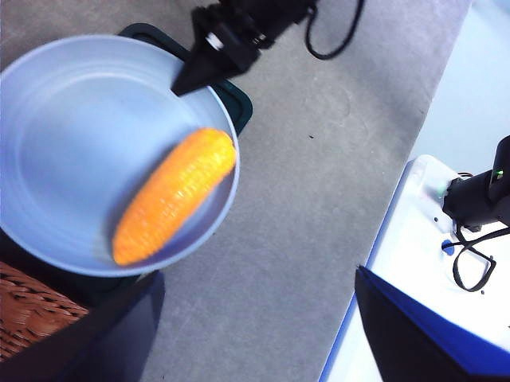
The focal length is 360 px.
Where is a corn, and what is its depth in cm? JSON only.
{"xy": [174, 196], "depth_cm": 29.7}
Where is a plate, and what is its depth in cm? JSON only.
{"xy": [72, 142], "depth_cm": 30.4}
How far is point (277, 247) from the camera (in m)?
0.393
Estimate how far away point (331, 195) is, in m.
0.434
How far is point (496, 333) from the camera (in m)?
0.450
